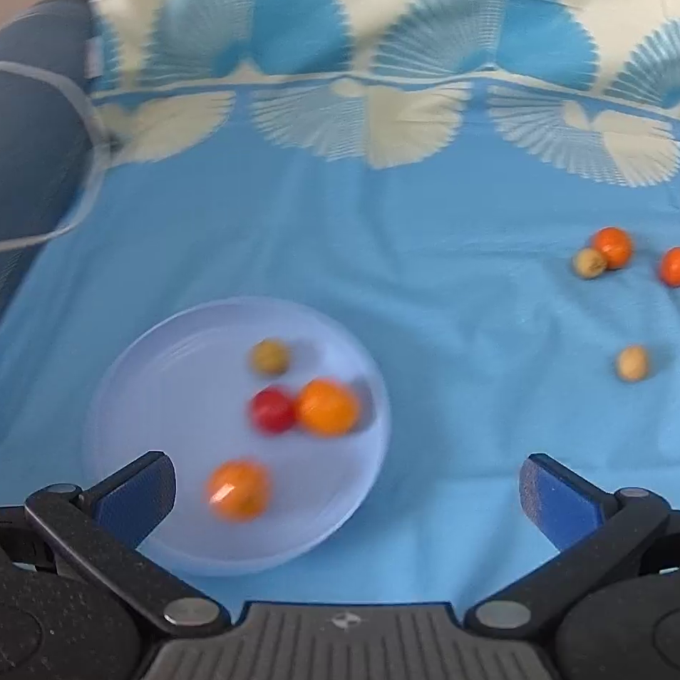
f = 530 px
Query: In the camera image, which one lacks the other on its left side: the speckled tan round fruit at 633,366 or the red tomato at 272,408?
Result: The red tomato.
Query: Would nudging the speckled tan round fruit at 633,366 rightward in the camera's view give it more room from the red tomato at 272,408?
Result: Yes.
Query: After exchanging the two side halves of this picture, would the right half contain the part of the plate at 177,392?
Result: Yes.
